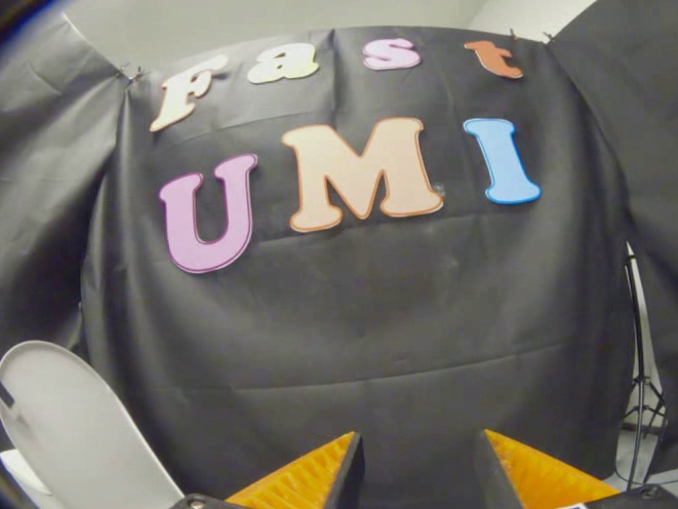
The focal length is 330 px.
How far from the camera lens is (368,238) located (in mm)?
794

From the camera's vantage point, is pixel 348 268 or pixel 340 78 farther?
pixel 340 78

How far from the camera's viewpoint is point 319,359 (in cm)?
72.4

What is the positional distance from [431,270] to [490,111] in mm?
647

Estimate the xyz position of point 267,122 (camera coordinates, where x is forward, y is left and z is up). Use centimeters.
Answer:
(96.9, 25.4, 48.1)

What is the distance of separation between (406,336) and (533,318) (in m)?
0.315

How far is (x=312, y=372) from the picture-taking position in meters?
0.717

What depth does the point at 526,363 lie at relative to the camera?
25.75 inches

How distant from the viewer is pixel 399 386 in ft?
2.239

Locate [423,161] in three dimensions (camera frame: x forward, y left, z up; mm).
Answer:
(849, -215, 294)

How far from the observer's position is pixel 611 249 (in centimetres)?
71.6

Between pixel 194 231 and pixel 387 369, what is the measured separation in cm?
66.5

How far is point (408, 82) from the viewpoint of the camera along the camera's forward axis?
973 mm

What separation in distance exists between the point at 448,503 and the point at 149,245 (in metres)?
1.169

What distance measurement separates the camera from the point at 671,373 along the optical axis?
56.5cm

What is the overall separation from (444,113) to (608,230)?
2.125 ft

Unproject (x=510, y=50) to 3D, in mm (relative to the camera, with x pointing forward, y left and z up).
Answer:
(1015, -634, 1047)

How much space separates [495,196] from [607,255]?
15.49 inches

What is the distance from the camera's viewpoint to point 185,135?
1016 mm

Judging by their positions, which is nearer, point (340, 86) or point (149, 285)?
point (149, 285)
